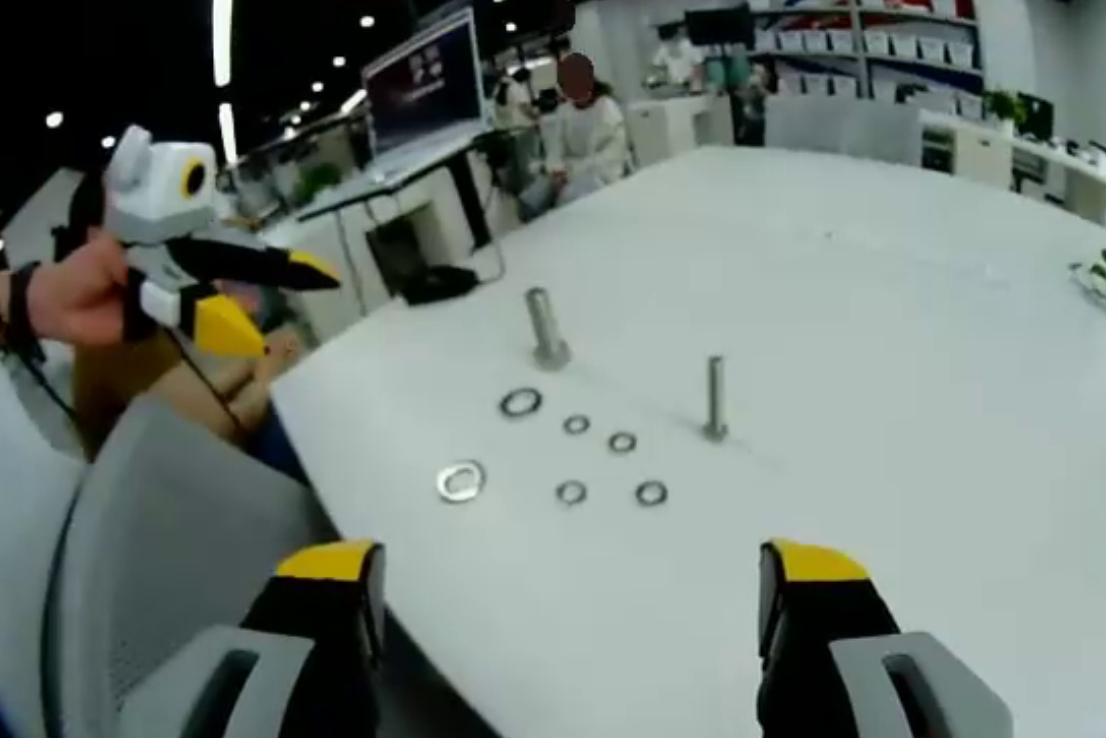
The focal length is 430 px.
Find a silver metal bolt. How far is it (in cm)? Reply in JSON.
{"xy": [549, 348], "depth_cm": 36.2}
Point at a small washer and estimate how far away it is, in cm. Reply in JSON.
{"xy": [653, 493], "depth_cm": 24.0}
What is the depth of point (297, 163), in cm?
363.6
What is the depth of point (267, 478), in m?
0.29
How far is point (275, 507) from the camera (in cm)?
27.2
